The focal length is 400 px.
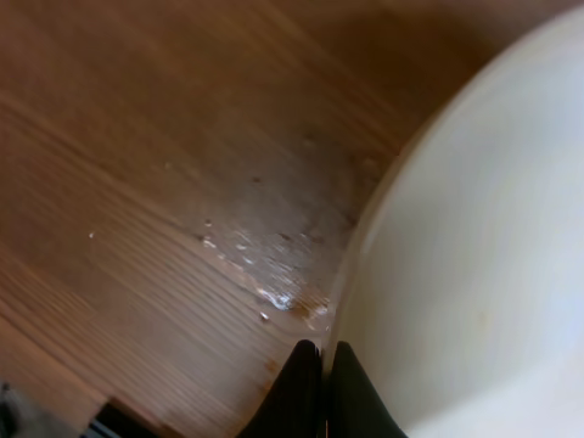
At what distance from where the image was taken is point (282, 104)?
259 mm

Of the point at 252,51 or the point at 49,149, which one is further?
the point at 49,149

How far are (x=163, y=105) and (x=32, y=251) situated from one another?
17.6cm

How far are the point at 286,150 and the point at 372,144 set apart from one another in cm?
5.8

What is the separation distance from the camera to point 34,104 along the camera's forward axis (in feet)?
0.976

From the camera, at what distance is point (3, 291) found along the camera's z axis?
0.362 meters

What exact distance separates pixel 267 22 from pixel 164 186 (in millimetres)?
135

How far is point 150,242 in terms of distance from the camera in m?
0.314

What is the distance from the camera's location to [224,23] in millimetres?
251

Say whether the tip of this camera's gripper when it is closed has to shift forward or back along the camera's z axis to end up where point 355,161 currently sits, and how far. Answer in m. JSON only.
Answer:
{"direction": "forward", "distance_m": 0.165}

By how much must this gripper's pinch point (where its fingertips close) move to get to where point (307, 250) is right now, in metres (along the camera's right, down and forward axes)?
(0.005, -0.011, 0.193)

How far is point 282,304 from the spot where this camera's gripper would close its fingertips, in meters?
0.215

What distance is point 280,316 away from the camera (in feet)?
1.020

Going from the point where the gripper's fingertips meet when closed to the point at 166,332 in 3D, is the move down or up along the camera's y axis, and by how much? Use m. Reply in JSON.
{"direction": "down", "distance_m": 0.061}

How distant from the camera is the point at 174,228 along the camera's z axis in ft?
1.003

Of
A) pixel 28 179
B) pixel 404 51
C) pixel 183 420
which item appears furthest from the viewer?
pixel 183 420

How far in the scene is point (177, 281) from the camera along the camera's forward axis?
321mm

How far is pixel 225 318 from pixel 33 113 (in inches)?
8.16

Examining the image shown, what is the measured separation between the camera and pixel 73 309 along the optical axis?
0.352 m

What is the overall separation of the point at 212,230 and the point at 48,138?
13.9 cm

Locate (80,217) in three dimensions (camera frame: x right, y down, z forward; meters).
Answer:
(-0.164, -0.001, 0.320)

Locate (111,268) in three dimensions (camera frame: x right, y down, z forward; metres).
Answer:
(-0.145, 0.040, 0.330)

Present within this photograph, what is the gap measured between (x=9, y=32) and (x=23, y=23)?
0.014 meters

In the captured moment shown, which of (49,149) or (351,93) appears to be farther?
(49,149)

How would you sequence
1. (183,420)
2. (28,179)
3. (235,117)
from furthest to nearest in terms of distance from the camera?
(183,420), (28,179), (235,117)

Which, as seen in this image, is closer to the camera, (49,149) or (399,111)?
(399,111)

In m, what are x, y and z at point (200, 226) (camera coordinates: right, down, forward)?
(-0.068, 0.006, 0.301)
